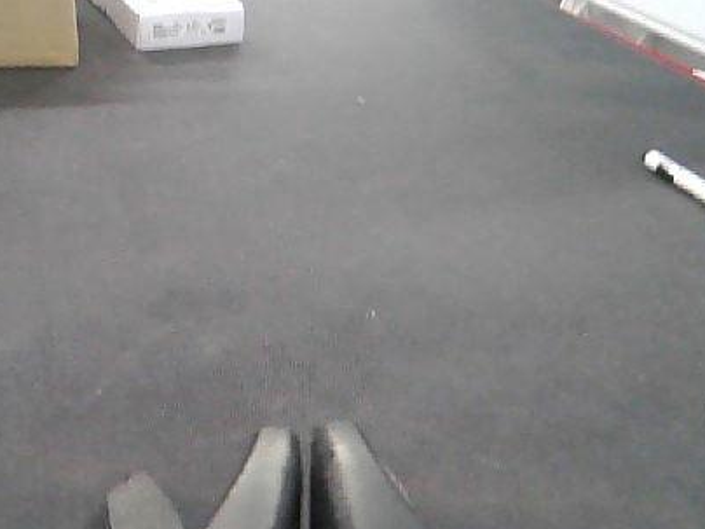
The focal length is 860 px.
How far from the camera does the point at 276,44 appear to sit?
1.102 meters

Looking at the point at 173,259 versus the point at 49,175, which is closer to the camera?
the point at 173,259

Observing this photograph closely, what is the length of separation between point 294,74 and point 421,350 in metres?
0.537

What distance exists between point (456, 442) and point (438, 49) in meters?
0.747

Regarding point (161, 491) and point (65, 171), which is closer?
point (161, 491)

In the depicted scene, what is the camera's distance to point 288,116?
0.901 metres

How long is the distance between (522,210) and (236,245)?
0.260m

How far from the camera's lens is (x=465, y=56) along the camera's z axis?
1127mm

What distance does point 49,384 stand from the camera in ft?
1.656

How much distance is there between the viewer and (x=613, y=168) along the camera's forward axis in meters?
0.859

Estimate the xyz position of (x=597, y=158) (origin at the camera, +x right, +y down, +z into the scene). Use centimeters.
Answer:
(24.4, -10.6, 88.2)

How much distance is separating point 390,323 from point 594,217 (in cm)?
26.4

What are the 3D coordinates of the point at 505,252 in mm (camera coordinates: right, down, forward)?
(121, -10, 698)

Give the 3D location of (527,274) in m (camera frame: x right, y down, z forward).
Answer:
(0.134, 0.008, 0.671)

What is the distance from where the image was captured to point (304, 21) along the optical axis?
3.931ft

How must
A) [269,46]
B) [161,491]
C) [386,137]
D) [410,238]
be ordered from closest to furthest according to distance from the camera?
1. [161,491]
2. [410,238]
3. [386,137]
4. [269,46]

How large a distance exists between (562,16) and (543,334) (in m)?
0.850

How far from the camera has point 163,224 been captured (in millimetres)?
680

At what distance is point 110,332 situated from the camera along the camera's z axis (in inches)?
21.85

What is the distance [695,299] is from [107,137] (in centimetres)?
53.3

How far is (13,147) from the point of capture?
77.6 centimetres

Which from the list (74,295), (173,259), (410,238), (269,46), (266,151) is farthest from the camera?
(269,46)

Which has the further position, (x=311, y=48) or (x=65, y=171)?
(x=311, y=48)
